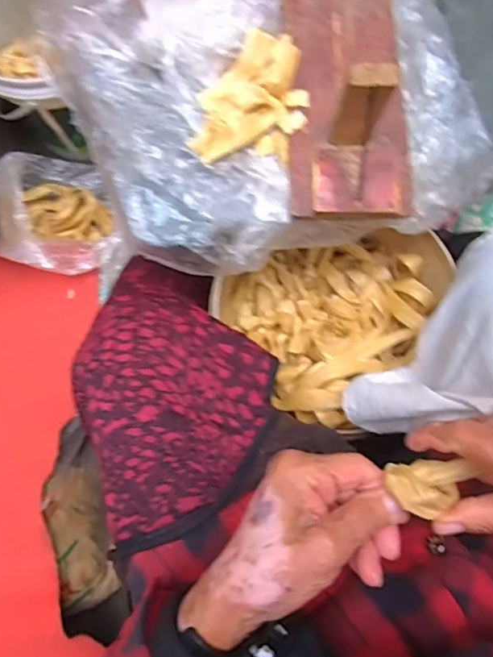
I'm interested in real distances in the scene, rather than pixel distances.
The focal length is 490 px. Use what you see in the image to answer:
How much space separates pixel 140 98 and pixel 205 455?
1.156 feet

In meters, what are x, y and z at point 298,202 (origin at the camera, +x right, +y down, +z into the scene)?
(0.050, -0.122, 0.476)

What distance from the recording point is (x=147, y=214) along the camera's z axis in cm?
48.4

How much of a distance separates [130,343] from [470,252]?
391 mm

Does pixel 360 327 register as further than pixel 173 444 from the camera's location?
Yes

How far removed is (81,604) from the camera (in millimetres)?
734

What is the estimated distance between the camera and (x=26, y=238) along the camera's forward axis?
79.0 cm

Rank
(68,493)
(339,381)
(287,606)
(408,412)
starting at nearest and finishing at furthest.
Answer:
(287,606), (408,412), (339,381), (68,493)

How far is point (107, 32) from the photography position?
49.7 cm

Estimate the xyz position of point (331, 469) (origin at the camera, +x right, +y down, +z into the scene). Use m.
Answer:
(0.047, 0.077, 0.273)

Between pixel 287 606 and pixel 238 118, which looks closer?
pixel 287 606

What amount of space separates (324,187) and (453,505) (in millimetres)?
303

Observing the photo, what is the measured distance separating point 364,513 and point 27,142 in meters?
1.055

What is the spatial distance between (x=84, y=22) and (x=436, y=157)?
0.380 metres

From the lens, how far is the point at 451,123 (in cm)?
47.0

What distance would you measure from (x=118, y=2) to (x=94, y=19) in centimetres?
3.4

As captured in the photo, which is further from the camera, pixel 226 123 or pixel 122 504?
pixel 226 123

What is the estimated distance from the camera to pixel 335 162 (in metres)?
0.470

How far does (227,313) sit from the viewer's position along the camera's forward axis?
2.194ft

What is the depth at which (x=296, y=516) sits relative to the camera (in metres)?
0.263

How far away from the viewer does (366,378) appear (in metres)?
0.541

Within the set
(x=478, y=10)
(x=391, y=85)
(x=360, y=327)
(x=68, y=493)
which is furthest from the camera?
(x=478, y=10)

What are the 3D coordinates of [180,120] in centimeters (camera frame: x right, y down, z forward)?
(-6.7, -20.9, 49.1)
